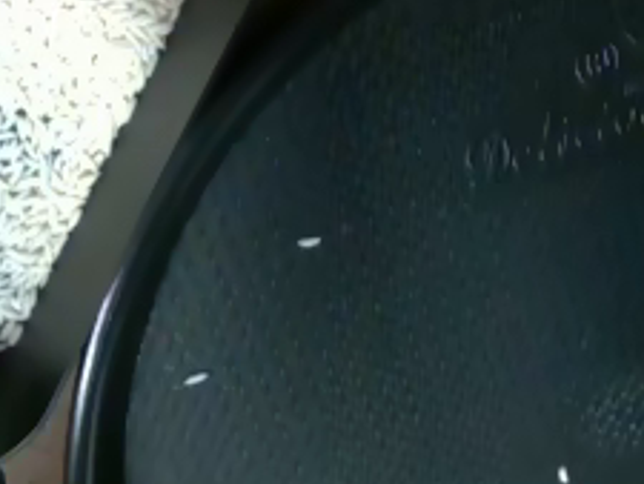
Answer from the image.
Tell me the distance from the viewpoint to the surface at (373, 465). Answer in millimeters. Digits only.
289
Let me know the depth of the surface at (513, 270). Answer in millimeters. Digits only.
279
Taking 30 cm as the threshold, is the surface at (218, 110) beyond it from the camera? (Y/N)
N.
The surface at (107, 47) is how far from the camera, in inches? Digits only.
9.0
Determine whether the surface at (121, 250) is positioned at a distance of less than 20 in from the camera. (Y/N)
Y.
